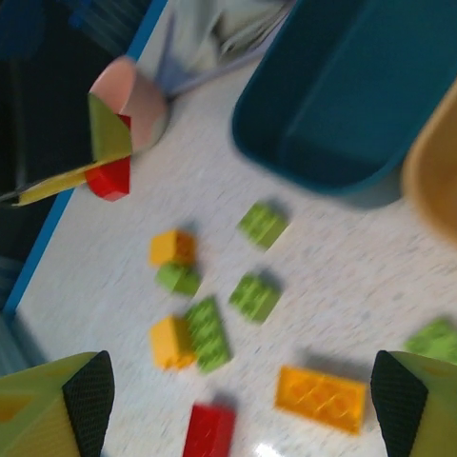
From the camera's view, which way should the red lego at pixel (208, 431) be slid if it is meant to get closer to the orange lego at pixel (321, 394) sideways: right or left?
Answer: Right
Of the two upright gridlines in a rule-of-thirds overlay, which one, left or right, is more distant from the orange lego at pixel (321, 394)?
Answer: Left
